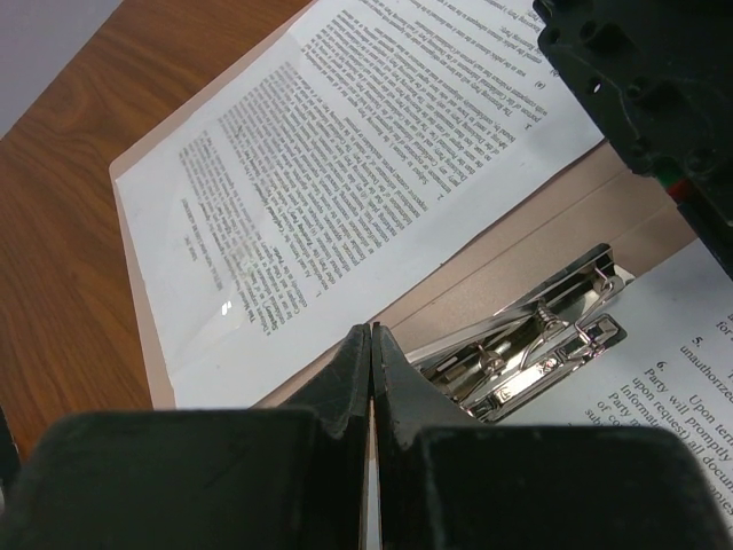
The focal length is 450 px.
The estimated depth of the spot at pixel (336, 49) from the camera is 0.316 meters.
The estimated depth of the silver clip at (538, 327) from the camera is 0.179 meters.
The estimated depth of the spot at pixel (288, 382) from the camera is 0.227 meters.
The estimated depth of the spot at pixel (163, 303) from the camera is 0.286 meters.
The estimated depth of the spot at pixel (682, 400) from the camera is 0.154 meters.
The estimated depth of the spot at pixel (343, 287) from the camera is 0.234 meters.
